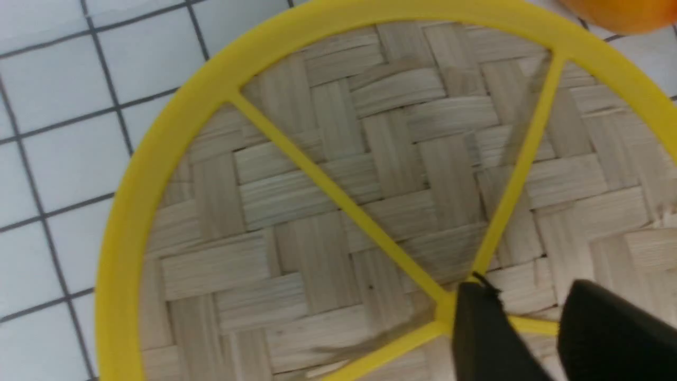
**how far away is the point at (72, 327) from the point at (96, 51)
Give it in millimetres. Roughly is fine. Write numbers in words.**
one hundred twenty-four millimetres

**How far is the point at (21, 92) to the point at (45, 280)? Give it in millimetres. Roughly is fine. Write numbers in words.**
eighty-six millimetres

**Give me the range from the camera to the point at (71, 143). Give it in millimetres. Roughly is fine. Write numbers in words.**
two hundred thirteen millimetres

